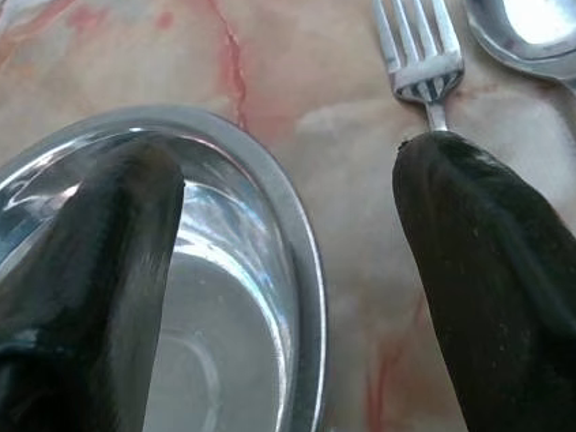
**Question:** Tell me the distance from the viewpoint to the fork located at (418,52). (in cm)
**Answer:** Roughly 18.2 cm from the viewpoint.

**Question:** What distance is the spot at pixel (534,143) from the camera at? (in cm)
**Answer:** That's 15.0 cm.

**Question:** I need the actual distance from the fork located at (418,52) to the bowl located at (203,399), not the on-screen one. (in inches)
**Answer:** About 5.1 in.

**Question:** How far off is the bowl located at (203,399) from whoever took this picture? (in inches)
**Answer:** Its depth is about 6.1 in.

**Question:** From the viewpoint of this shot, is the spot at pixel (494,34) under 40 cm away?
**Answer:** Yes.

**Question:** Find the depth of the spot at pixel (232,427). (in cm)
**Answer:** I'd estimate 14.6 cm.

